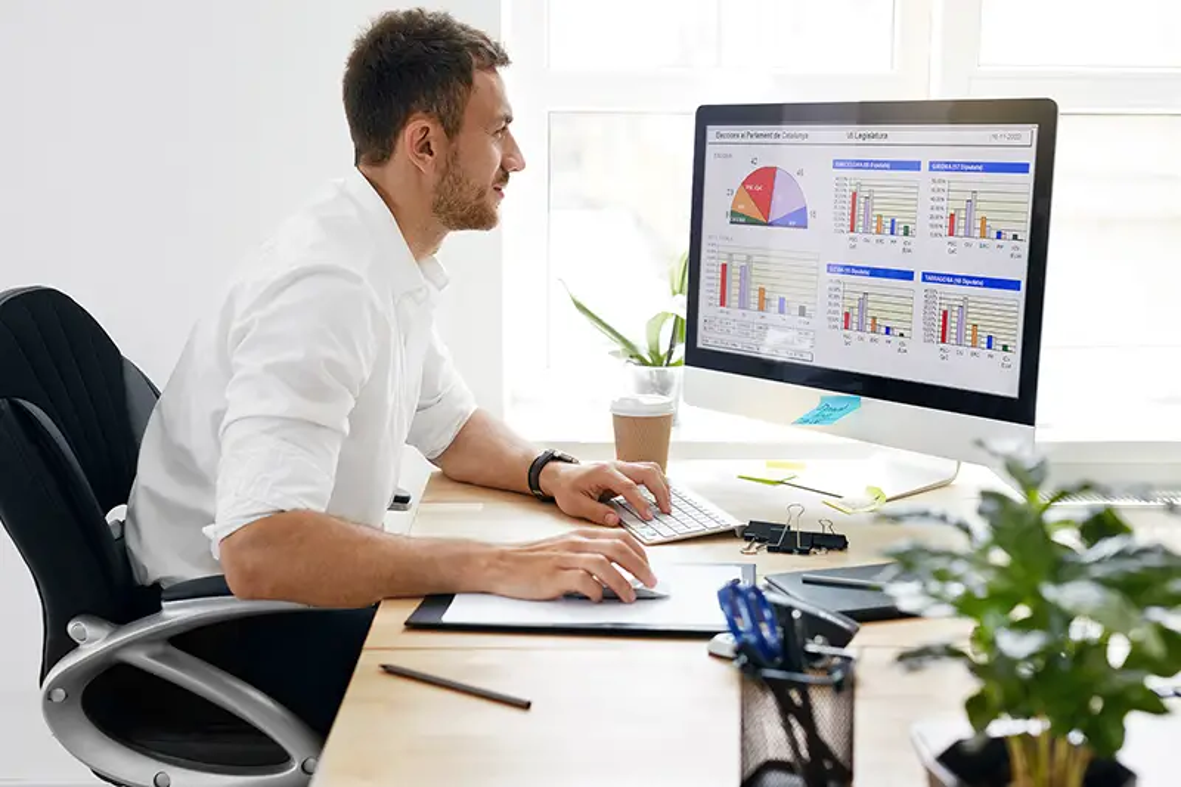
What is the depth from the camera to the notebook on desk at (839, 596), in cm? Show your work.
Opposite edges: (764, 579), (914, 616)
Real span parallel to the image plane ≈ 16.0 cm
Span in pixels = √((914 − 764)² + (616 − 579)²) = 154 px
Focal length ≈ 1400 px
Distance from the camera = focal length × real span / span in pixels = 1400 × 16.0 / 154 = 145.5 cm
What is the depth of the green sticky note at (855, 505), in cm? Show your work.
Opposite edges: (832, 509), (884, 491)
Real span parallel to the image plane ≈ 7.5 cm
Span in pixels = √((884 − 832)² + (509 − 491)²) = 55 px
Distance from the camera = focal length × real span / span in pixels = 1400 × 7.5 / 55 = 190.9 cm
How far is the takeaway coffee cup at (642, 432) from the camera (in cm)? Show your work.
Opposite edges: (662, 396), (662, 470)
Real span parallel to the image plane ≈ 10.8 cm
Span in pixels = 470 − 396 = 74 px
Distance from the camera = focal length × real span / span in pixels = 1400 × 10.8 / 74 = 204.3 cm
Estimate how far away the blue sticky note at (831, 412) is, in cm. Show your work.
Opposite edges: (793, 423), (860, 398)
Real span parallel to the image plane ≈ 9.7 cm
Span in pixels = √((860 − 793)² + (423 − 398)²) = 72 px
Distance from the camera = focal length × real span / span in pixels = 1400 × 9.7 / 72 = 188.6 cm
